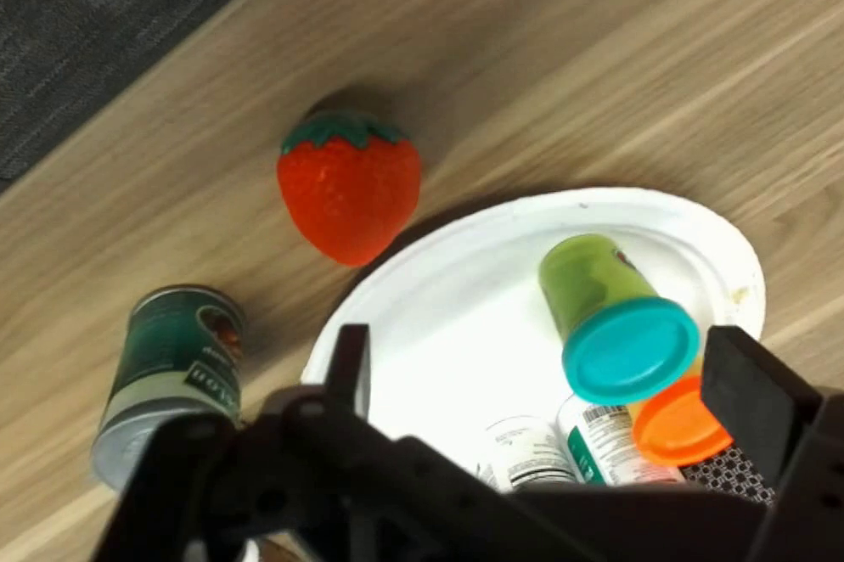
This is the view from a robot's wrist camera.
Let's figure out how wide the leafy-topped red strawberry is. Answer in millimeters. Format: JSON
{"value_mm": 46}
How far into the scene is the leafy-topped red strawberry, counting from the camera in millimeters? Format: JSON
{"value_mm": 186}
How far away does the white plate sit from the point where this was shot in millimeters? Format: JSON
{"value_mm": 276}
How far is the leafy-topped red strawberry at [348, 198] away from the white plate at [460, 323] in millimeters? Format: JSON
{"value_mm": 109}
